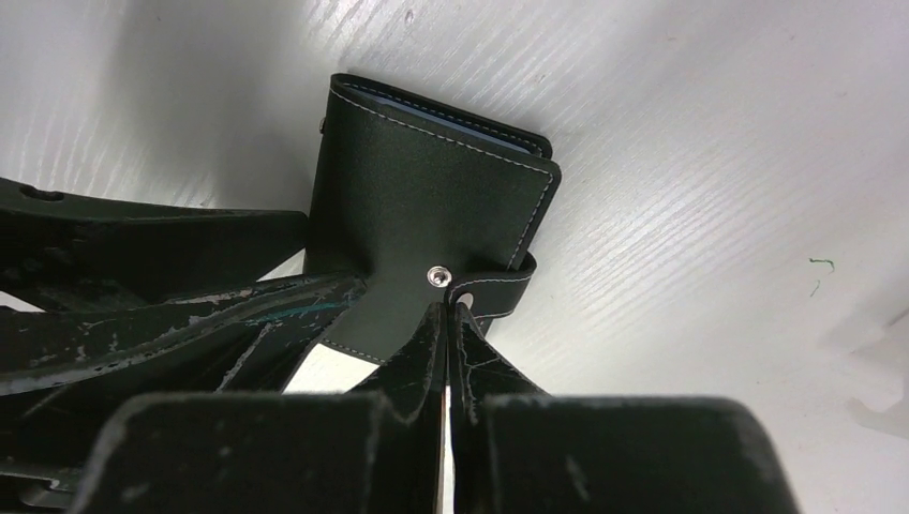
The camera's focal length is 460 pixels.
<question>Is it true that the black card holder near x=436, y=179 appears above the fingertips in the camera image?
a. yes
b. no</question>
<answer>a</answer>
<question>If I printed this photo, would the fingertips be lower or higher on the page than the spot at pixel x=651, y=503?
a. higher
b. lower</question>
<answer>a</answer>
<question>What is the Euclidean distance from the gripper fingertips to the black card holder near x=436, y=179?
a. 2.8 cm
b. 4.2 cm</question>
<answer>b</answer>
